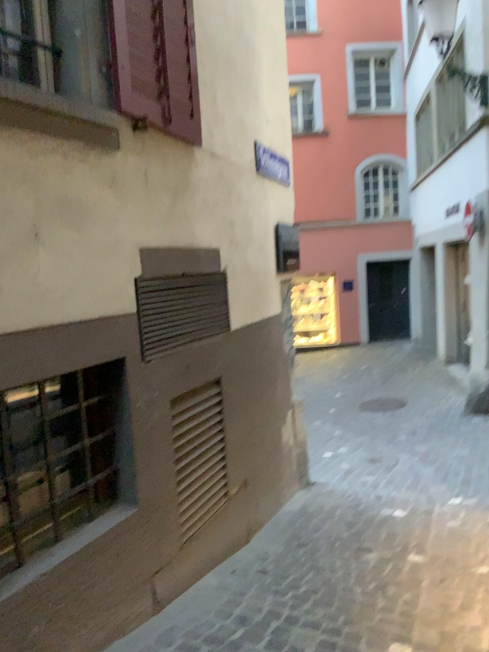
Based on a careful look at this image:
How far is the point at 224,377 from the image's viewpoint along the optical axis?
315cm

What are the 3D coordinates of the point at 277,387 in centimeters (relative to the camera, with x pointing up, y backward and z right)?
(-51, -402, 25)

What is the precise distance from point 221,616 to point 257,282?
6.79 feet

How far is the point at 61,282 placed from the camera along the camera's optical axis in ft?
6.61

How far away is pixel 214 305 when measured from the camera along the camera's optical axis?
3074mm

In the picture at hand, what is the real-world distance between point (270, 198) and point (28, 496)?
8.91 feet

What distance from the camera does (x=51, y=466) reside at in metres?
2.12

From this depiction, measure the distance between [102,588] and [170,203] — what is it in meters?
1.73

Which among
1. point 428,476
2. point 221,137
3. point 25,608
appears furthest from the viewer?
point 428,476

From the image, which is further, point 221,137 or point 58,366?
point 221,137

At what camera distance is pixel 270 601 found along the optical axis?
259 centimetres

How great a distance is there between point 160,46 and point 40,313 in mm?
1428

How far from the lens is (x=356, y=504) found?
13.3 feet

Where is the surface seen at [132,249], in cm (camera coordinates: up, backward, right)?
(31, -239, -49)

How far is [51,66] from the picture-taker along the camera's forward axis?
223 cm

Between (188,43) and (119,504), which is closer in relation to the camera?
(119,504)

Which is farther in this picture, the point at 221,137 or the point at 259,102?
the point at 259,102

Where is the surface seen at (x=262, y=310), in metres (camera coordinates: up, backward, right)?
(0.06, -3.81, 0.13)

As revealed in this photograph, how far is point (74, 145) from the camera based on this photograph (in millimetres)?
2084

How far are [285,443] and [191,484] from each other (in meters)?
1.53

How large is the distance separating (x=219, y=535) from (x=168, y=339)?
3.98 feet

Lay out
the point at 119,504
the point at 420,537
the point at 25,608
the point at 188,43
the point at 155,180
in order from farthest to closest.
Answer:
the point at 420,537 > the point at 188,43 > the point at 155,180 > the point at 119,504 > the point at 25,608

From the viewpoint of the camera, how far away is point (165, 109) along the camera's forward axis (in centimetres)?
256
